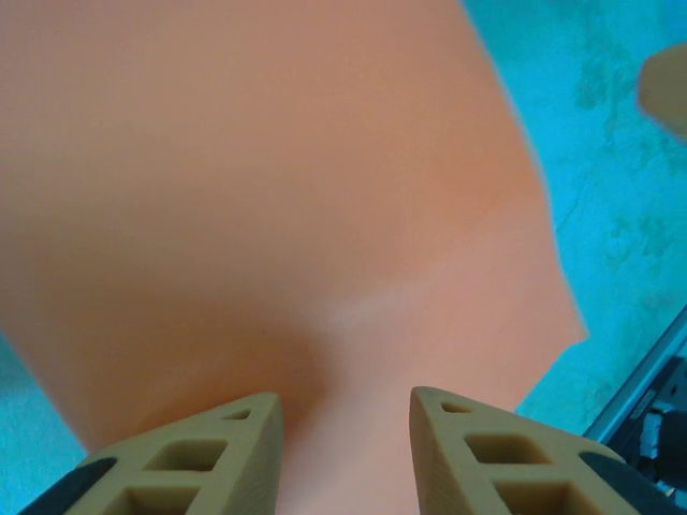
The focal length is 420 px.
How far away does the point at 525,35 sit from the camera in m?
0.291

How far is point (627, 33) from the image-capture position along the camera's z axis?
386 millimetres

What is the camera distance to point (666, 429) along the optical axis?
342 mm

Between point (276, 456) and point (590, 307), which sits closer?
point (276, 456)

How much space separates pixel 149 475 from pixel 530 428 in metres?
0.062

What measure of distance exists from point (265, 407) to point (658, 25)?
0.555 m

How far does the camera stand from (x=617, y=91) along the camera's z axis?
369mm

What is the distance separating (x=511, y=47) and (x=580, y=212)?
0.443 ft

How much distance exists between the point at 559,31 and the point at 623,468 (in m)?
0.351

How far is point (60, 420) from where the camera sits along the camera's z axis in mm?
126

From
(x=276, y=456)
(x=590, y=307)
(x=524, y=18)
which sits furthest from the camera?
(x=590, y=307)

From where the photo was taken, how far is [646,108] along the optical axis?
0.425ft

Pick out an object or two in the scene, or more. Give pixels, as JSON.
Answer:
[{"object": "paper", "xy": [268, 192]}]

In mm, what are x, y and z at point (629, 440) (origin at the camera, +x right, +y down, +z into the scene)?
(242, 155, 345)

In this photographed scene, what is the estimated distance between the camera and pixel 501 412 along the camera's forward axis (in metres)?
0.078

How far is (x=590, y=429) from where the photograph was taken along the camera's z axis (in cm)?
32.0

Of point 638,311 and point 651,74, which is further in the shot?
point 638,311

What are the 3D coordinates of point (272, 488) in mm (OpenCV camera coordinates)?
(-14, 48, 85)
